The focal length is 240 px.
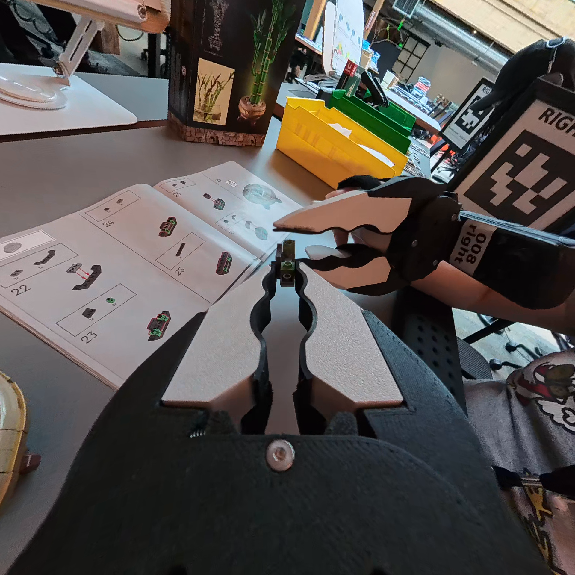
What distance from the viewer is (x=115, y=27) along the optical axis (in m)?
2.131

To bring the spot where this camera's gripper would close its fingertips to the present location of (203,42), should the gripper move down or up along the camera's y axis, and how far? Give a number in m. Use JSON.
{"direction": "up", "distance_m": 0.335}

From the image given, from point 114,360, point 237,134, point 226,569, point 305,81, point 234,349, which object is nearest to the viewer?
point 226,569

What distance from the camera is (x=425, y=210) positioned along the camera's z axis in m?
0.181

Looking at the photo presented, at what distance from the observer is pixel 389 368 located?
73mm

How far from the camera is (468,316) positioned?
1.933 metres

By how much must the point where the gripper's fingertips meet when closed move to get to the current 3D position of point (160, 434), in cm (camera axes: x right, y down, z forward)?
(-3.0, 5.0, -9.5)

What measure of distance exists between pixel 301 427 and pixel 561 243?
21.5 centimetres

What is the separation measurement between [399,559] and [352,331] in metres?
0.056

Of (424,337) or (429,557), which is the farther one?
(424,337)

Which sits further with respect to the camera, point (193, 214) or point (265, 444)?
point (193, 214)

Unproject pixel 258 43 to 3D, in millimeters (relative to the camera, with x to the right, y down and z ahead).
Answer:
(-47, -396, 391)

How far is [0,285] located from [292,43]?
545mm

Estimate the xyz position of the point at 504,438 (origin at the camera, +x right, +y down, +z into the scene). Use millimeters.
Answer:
(240, 167, 266)

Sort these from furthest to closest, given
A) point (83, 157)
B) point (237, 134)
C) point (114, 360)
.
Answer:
point (237, 134), point (83, 157), point (114, 360)

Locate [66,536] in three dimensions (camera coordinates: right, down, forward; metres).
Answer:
(-0.037, 0.042, 0.041)

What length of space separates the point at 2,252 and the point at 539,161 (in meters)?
0.836

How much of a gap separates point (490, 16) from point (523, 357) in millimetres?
6369

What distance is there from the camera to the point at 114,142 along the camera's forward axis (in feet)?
1.132

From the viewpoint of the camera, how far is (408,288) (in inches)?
14.98

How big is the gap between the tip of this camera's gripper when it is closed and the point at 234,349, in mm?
83

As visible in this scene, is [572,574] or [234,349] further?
[572,574]

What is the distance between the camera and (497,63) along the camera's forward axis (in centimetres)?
457.3

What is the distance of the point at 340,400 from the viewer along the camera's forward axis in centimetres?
6.5

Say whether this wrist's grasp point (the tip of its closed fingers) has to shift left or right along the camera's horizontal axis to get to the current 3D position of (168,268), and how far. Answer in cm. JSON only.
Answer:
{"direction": "left", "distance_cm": 12.2}

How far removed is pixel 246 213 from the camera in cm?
36.6

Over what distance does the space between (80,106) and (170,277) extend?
0.343m
